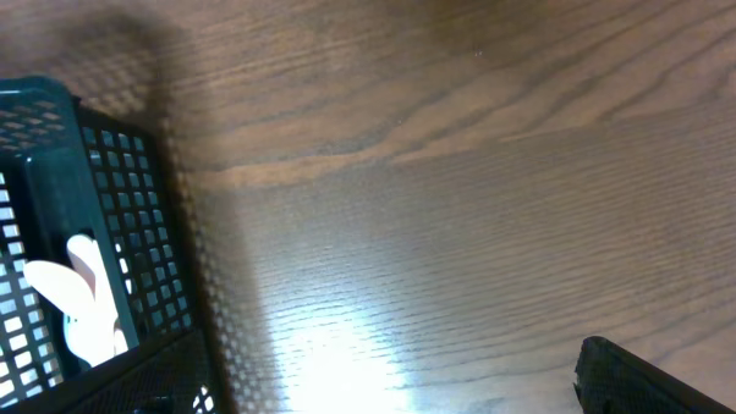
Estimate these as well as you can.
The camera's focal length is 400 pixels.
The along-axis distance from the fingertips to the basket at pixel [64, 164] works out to 199 mm.
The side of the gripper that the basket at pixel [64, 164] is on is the left.
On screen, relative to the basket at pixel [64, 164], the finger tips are lower.
